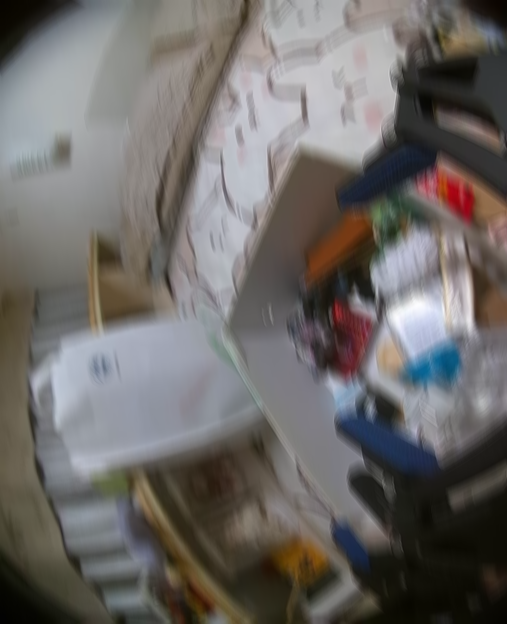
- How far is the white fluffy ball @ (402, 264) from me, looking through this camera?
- Approximately 19.0 cm.
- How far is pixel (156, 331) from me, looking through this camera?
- Approximately 41.9 cm.
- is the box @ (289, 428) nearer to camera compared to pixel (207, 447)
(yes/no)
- Yes.
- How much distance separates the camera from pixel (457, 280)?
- Approximately 13.6 cm.
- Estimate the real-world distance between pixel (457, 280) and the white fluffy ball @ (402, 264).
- Approximately 6.1 cm.
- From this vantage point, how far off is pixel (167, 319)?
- Approximately 47.4 cm.
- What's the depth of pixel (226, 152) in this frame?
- Approximately 46.3 cm.
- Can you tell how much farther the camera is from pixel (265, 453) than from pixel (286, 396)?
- Approximately 16.4 cm.
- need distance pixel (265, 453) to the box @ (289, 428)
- Approximately 26.6 cm.
